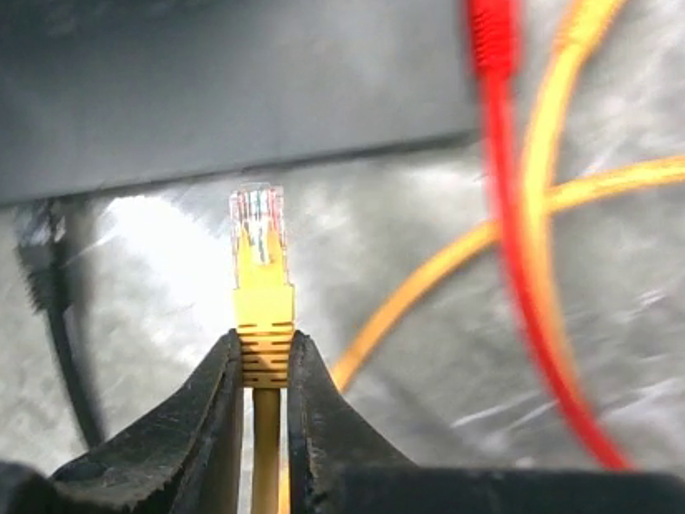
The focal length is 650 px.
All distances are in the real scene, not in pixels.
The point at (297, 32) and the point at (150, 115) are 2 inches apart.
Looking at the point at (150, 115) and the point at (602, 481), what sits nearer the lens is the point at (602, 481).
Seen from the camera, the point at (297, 32) lies at a depth of 7 inches.
In camera coordinates, the point at (488, 266) has a depth of 7 inches.
Measured from the camera, the point at (302, 90) is 7 inches away.
Seen from the camera, the point at (52, 446) lies at a depth of 8 inches.
